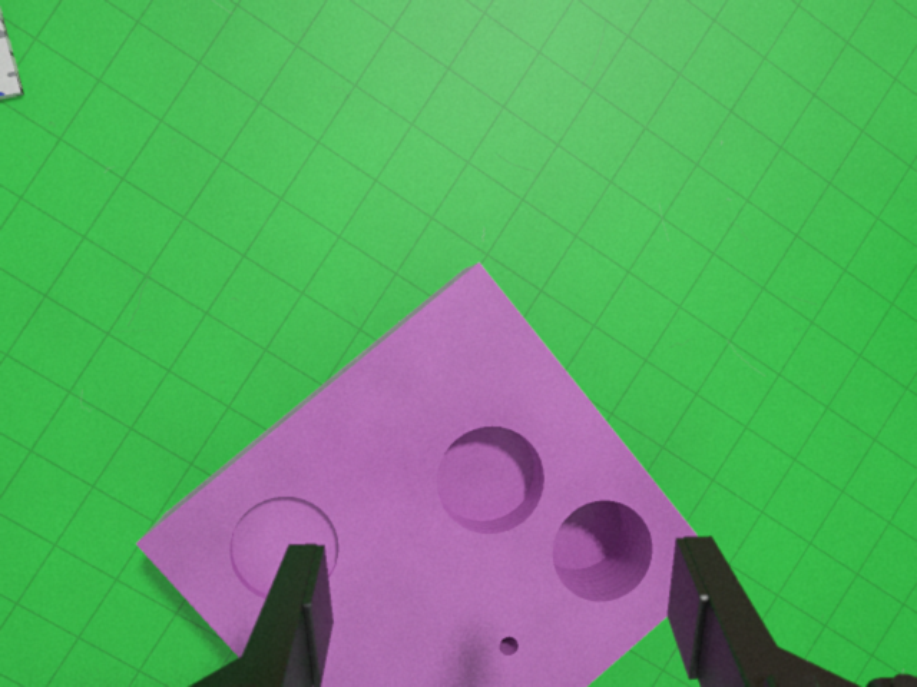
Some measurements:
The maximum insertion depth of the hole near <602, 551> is 3.2 centimeters.
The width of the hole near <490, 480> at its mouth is 3.5 centimeters.
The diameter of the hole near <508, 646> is 0.6 centimeters.
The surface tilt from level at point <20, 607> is 0 deg.
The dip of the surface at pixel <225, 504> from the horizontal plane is 0 deg.
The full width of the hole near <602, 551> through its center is 3.3 centimeters.
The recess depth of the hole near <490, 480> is 1.5 centimeters.
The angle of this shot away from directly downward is 7 deg.
